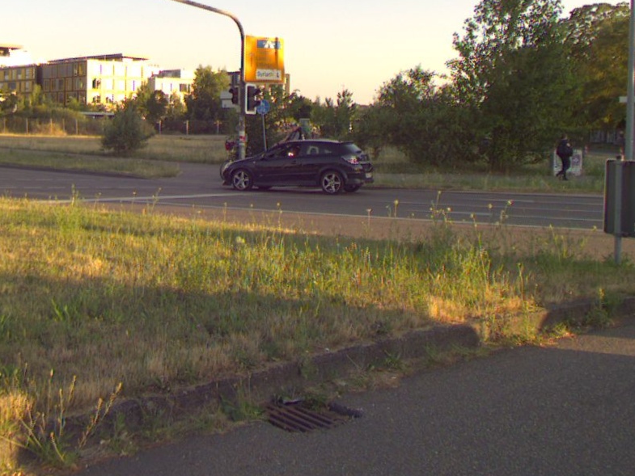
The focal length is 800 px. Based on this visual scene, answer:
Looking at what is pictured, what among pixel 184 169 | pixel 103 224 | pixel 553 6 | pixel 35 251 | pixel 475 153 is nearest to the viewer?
pixel 35 251

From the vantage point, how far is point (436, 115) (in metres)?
31.2

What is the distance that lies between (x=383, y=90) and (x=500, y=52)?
4.44 metres

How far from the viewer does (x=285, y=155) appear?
21946 millimetres

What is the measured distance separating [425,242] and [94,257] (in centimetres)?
364

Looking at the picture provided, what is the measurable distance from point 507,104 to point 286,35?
11.2 meters

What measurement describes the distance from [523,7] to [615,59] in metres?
54.8

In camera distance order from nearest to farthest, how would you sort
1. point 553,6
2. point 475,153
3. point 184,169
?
point 184,169 < point 553,6 < point 475,153

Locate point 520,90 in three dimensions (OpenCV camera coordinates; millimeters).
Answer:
(7423, -5417, 32010)

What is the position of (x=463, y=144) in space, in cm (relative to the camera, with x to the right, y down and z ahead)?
(566, -365, 3373)

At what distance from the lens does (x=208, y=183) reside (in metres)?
24.5

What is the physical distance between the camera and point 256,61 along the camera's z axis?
26.0 metres

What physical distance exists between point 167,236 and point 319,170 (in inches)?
500

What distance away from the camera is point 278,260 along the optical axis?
7.97 metres

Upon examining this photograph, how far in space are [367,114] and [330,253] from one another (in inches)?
1012

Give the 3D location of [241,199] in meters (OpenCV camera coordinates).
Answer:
(-1.71, -0.81, 18.06)

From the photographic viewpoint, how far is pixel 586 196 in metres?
22.0

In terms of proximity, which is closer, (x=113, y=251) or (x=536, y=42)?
(x=113, y=251)

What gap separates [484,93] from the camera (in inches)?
1298

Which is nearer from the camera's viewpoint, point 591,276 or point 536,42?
point 591,276

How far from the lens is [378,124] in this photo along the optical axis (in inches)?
1257

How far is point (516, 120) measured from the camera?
32.7 metres
